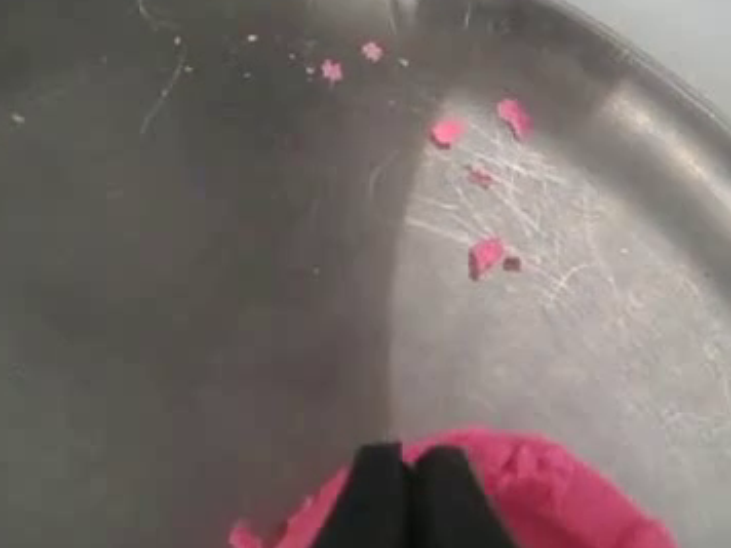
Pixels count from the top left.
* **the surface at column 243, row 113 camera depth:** 19.2 centimetres
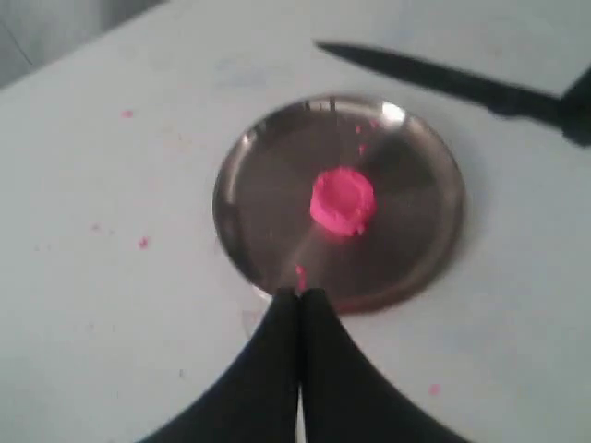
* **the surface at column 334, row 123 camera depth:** 54.3 centimetres
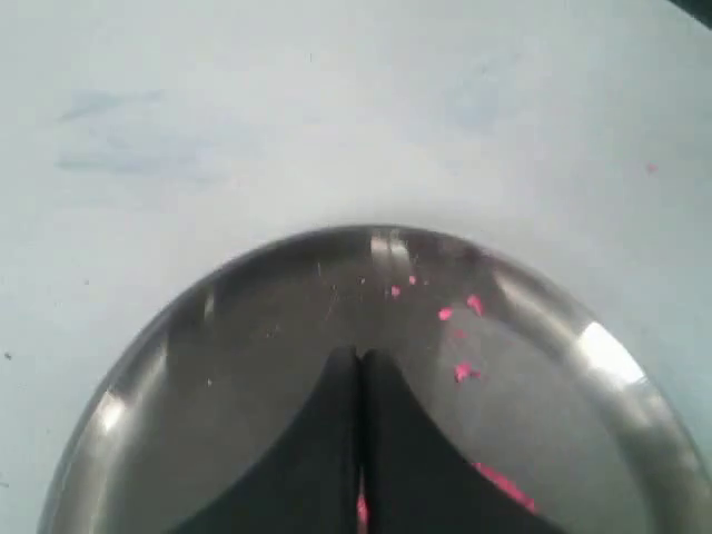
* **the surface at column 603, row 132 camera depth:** 39.3 centimetres
